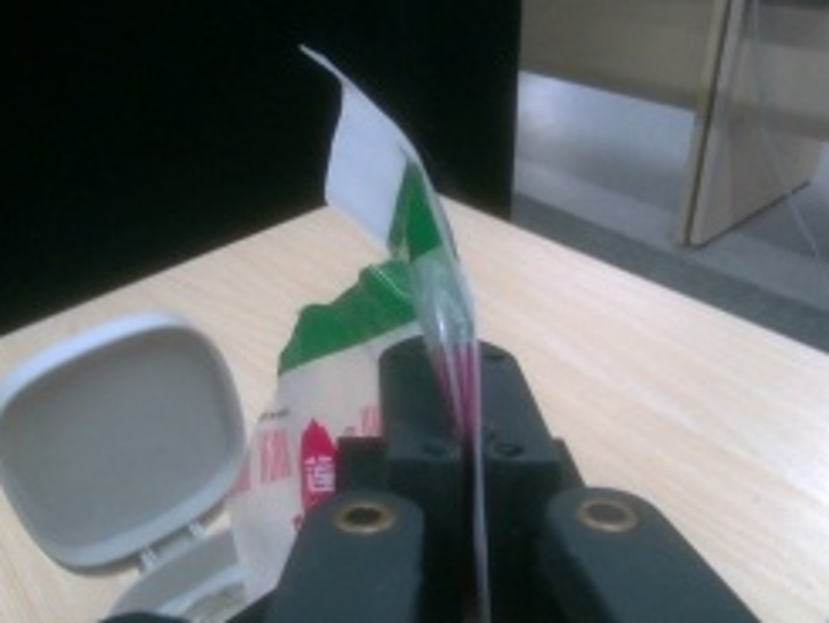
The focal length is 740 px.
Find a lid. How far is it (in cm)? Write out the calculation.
Location: (116, 414)
Edge pixels: (7, 494), (231, 382)
Size in the image = √((231 - 7)² + (494 - 382)²) = 250 px
Physical size ≈ 7.4 cm
Depth = focal length · physical size / size in the image = 740 · 7.4 / 250 = 21.9 cm
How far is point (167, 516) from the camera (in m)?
0.247
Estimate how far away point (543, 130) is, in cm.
249.7
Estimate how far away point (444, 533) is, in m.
0.078
